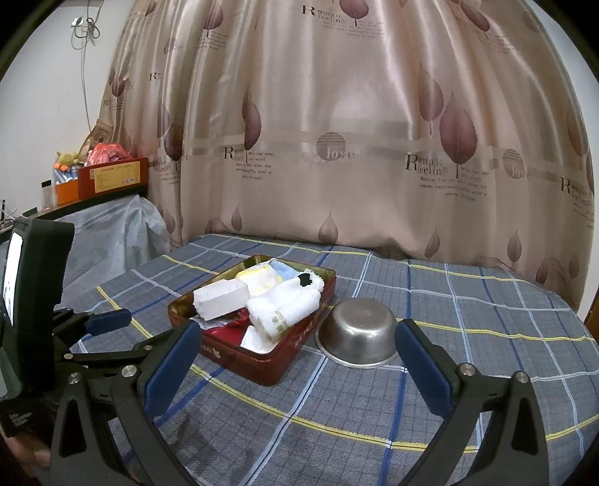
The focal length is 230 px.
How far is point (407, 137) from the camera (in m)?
0.45
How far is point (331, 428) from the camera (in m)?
0.17
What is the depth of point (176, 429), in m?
0.15
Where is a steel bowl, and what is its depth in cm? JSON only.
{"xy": [354, 336], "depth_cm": 26.6}
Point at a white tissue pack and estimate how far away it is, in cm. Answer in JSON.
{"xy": [221, 297], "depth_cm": 27.6}
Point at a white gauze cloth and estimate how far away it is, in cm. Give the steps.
Pixel: (288, 303)
Opposite edges: (254, 325), (322, 289)
Apparent size = √((322 - 254)² + (325 - 289)²) = 77 px
True size ≈ 9.2 cm
Distance = focal length × true size / apparent size = 230 × 9.2 / 77 = 27.5 cm
